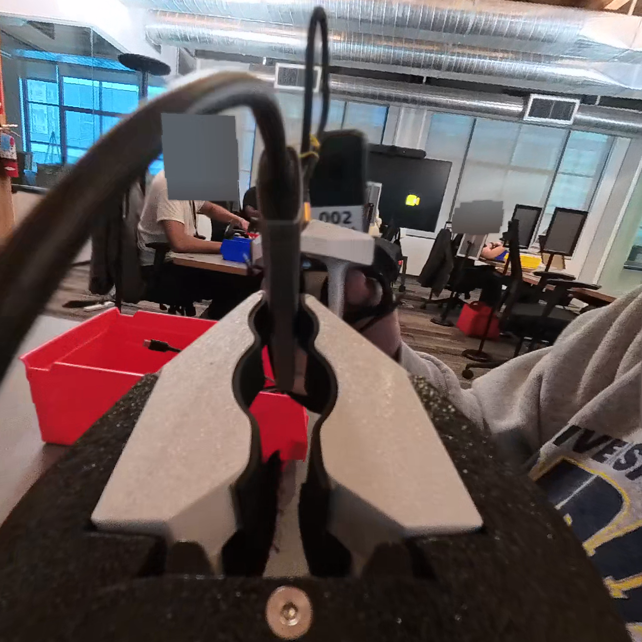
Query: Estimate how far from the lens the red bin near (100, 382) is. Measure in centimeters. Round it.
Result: It's roughly 36 centimeters from the lens.
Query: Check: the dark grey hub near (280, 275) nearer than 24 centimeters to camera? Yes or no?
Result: Yes
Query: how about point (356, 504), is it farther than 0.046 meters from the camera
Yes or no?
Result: Yes
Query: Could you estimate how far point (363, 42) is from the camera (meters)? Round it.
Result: The camera is 4.78 meters from point (363, 42).
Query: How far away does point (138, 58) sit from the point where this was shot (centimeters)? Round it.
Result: About 307 centimeters.
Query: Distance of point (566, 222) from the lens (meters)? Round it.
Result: Point (566, 222) sits about 2.95 meters away.
